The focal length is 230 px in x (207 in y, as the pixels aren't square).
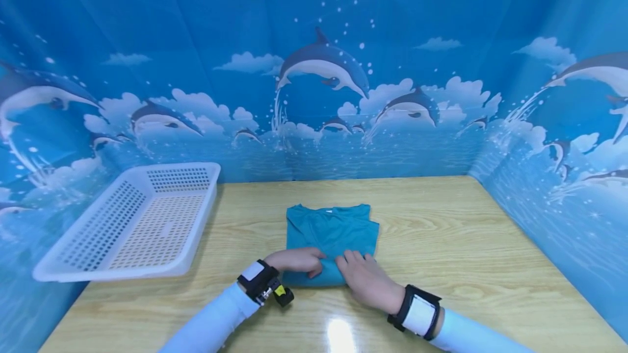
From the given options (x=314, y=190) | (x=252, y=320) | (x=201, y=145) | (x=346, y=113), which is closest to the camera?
(x=252, y=320)

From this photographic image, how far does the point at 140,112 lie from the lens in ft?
1.734

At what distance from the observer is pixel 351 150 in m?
0.635

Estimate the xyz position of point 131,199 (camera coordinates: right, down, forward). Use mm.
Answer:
(-495, 68, 629)

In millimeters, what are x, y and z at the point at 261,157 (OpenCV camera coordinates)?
(-152, -61, 656)

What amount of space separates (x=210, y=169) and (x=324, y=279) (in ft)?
1.509

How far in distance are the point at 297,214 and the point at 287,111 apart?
0.285 m

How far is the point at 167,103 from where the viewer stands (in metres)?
0.517

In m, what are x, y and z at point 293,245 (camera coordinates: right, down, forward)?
(-0.050, 0.179, 0.548)

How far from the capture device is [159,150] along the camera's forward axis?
0.620m

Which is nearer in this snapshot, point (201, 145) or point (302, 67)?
point (302, 67)

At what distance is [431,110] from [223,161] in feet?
1.845

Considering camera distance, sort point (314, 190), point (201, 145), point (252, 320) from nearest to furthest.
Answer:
point (252, 320) < point (201, 145) < point (314, 190)

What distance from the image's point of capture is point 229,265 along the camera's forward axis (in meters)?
0.515

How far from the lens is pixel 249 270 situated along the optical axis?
39.5 cm

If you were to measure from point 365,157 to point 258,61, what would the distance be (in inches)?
15.07

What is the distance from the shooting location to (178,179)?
68.1 centimetres

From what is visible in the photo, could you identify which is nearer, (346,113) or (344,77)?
(344,77)

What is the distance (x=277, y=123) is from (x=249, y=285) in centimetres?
39.3

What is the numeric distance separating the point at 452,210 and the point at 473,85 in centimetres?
35.1

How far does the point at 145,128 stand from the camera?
0.561 m

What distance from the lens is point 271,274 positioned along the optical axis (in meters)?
0.401

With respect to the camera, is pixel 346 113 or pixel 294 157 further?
pixel 294 157
